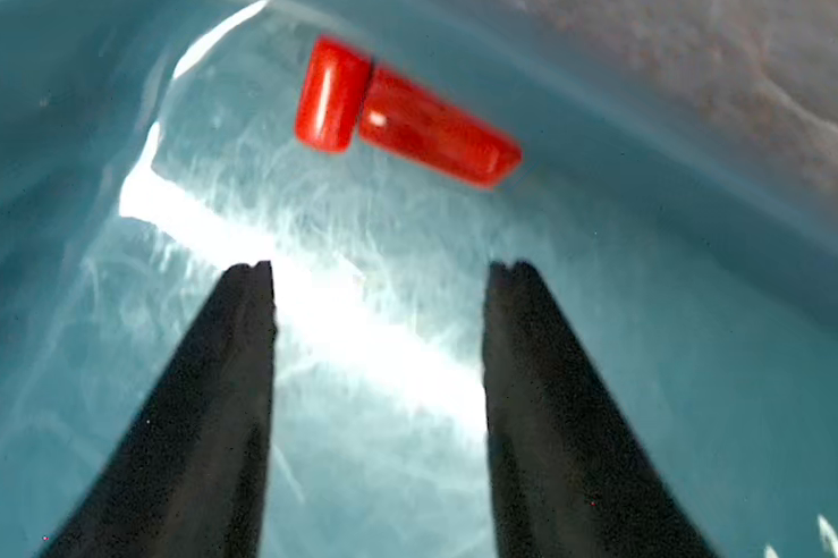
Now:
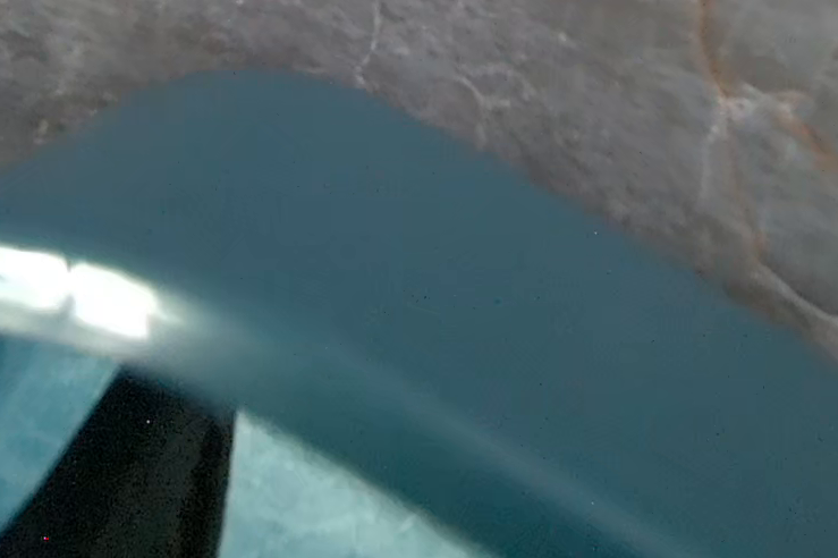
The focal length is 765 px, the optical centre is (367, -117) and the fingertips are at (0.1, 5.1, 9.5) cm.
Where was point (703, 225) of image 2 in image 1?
[714, 43]
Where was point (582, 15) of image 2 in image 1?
out of view
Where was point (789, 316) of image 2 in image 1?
[789, 123]
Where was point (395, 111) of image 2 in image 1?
out of view
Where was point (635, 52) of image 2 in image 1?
out of view
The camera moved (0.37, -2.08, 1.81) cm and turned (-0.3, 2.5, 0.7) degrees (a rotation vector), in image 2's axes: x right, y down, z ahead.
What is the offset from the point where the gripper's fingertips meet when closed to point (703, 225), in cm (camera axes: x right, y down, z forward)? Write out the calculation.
Same point in image 1: (714, 43)
Lens distortion: small
Without the rotation = (714, 43) rotated by (0.3, -2.5, -0.7) degrees = (676, 32)
Parallax in y = 32 − 225 = -193 px
Pixels from centre = 32 − (-117) = 149 px
Depth = (focal length × move down − pixels from centre × move ahead) ÷ parallax = (765 × (-2.08) − 149 × 1.81) ÷ (-193) = (-1591.2 − 269.69) ÷ (-193) = -1860.89 ÷ (-193) = 9.6 cm
Right of the camera ≈ 4.2 cm
Down from the camera ≈ 4.0 cm
Offset = (right, down, depth) − fingertips = (4.2, 4.0, 9.6) − (0.1, 5.1, 9.5) = (4.1, -1.1, 0.1) cm
Is that point where the fingertips would close? maybe
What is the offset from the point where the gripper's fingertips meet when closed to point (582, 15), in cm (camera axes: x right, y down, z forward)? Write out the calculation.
Same point in image 1: out of view, so can't triangulate
Depth by eye ≈ 10.2 cm
Right of the camera ≈ 2.9 cm
Down from the camera ≈ 1.6 cm
Offset = (right, down, depth) − fingertips = (2.9, 1.6, 10.2) − (0.1, 5.1, 9.5) = (2.8, -3.5, 0.7) cm
Is that point where the fingertips would close? no
